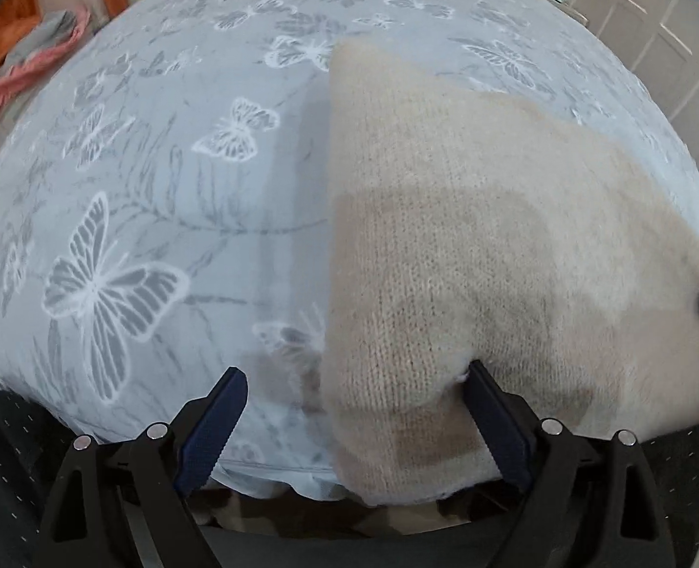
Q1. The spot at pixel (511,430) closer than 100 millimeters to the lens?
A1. yes

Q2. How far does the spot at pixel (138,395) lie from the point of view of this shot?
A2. 143 millimeters

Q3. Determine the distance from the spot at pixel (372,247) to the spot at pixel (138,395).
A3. 165 millimeters

